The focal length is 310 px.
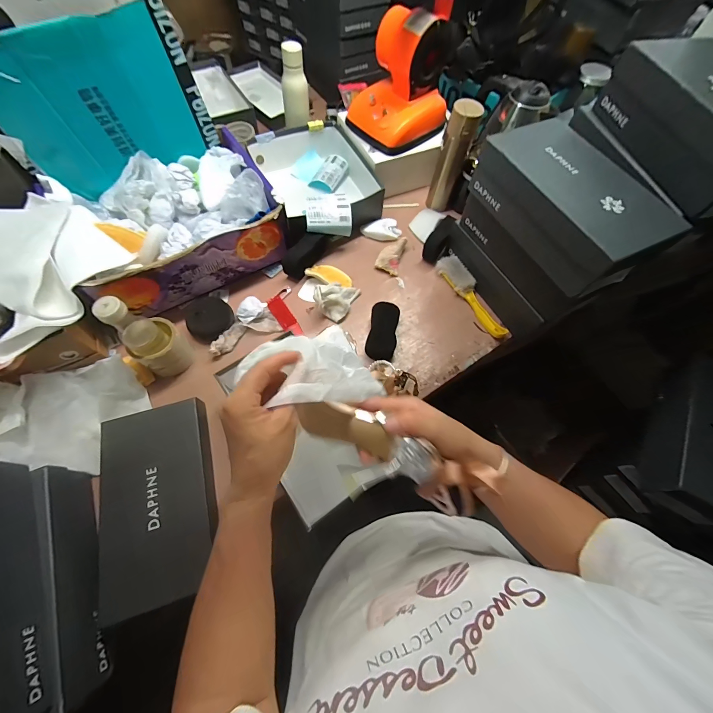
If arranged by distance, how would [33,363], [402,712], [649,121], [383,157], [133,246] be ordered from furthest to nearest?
[383,157]
[133,246]
[33,363]
[649,121]
[402,712]

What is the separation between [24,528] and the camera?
1.343 ft

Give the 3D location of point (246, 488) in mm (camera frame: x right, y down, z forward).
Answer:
(-94, 112, 264)

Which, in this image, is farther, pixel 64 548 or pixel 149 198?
pixel 149 198

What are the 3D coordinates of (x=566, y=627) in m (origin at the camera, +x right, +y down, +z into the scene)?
(0.143, 0.184, 0.211)

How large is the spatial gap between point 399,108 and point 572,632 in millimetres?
919

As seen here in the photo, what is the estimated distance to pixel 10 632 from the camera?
345 millimetres

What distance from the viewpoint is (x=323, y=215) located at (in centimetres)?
69.5

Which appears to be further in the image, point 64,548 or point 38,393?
point 38,393

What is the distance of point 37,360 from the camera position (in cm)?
55.0

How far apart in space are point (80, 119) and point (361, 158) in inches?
22.21

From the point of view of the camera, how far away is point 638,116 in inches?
19.73

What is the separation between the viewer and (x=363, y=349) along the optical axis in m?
0.67

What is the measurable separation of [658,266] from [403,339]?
1.653 ft

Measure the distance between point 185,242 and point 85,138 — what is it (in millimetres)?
248

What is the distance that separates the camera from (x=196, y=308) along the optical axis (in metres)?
0.65

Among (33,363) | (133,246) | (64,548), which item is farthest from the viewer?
(133,246)

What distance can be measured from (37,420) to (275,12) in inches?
98.25

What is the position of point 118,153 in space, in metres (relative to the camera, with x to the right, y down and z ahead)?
(-0.493, -0.421, 0.646)

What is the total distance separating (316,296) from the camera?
0.64m

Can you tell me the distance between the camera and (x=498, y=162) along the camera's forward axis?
52.3 cm

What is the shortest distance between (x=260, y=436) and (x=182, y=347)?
1.393 feet

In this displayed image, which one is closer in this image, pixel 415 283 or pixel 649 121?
pixel 649 121
